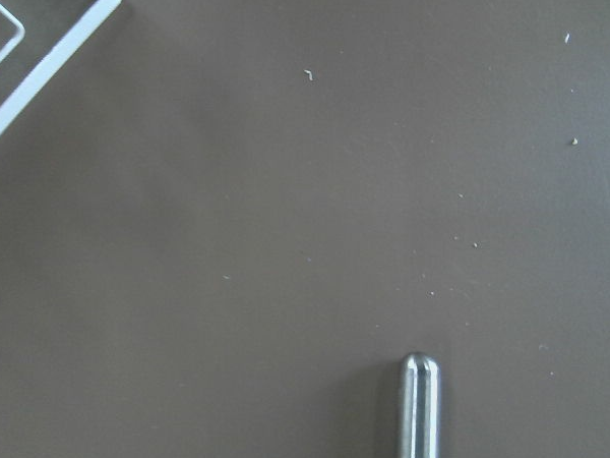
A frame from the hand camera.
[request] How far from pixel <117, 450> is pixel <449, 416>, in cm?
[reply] Best guess: 19.4cm.
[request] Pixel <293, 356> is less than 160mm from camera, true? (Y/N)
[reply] N
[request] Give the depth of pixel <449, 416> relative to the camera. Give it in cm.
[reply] Looks like 28.0cm.
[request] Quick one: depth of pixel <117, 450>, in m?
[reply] Around 0.272m.
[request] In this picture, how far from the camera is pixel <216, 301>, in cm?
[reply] Approximately 28.3cm.
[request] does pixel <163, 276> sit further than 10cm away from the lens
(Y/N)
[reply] Y
